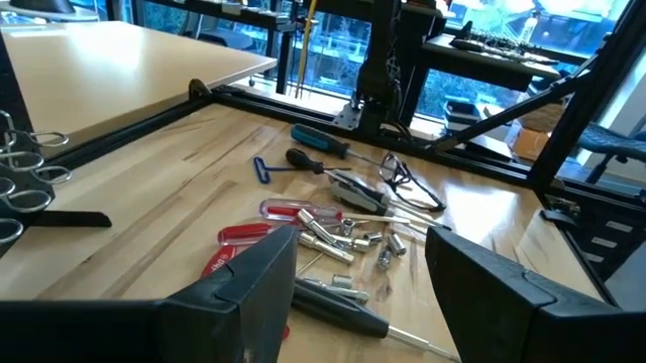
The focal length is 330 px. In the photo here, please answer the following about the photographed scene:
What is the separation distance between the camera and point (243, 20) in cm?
197.1

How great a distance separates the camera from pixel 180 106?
2.262 ft

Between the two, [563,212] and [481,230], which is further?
[563,212]

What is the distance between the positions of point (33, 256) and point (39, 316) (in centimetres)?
38.9

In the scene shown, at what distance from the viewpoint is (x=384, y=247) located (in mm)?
429

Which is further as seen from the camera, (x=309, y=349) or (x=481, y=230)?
(x=481, y=230)

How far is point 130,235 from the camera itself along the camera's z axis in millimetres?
368

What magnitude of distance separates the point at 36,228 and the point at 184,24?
11.140 feet

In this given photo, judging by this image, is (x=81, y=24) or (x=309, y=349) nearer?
(x=309, y=349)

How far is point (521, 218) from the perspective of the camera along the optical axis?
564 millimetres

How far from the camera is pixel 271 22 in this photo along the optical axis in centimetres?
192.5

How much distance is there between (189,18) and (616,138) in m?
3.487

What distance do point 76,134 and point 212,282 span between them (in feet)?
2.080

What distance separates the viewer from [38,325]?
0.036 m

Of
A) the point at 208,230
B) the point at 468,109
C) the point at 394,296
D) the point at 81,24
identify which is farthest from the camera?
the point at 468,109

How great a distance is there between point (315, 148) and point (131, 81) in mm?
526

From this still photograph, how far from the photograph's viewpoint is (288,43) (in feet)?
7.618

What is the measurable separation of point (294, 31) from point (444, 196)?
1.894 m

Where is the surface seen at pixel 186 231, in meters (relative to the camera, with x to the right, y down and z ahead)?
(-0.167, 0.056, 0.391)

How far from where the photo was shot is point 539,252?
483mm

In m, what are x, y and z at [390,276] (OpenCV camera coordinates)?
(0.076, 0.108, 0.386)

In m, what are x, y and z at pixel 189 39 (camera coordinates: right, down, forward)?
(-0.577, -0.614, 1.371)

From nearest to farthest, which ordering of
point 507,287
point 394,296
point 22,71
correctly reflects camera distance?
point 507,287, point 394,296, point 22,71
